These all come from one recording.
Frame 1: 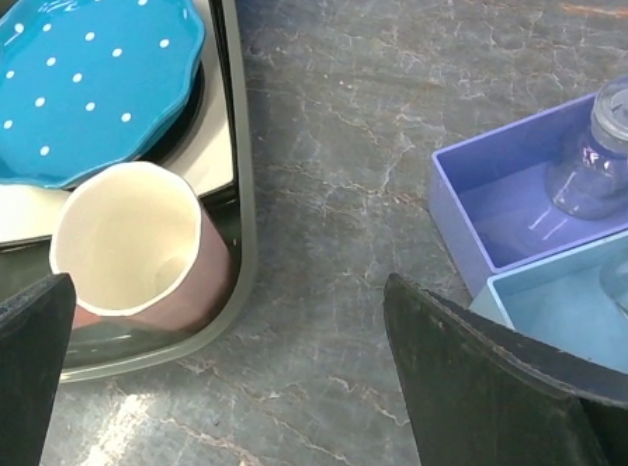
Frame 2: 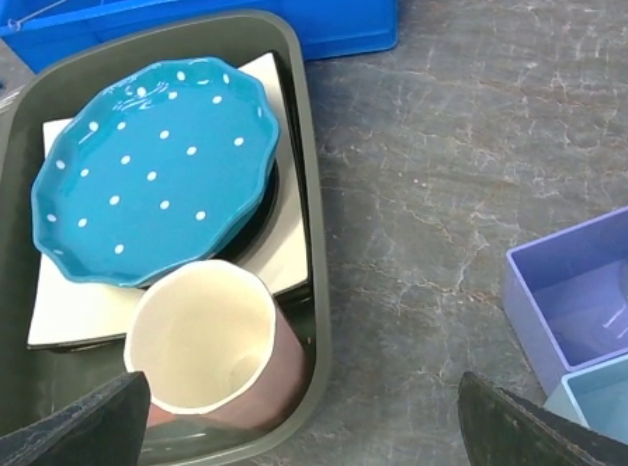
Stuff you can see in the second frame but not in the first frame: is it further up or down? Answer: up
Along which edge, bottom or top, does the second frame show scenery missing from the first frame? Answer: top
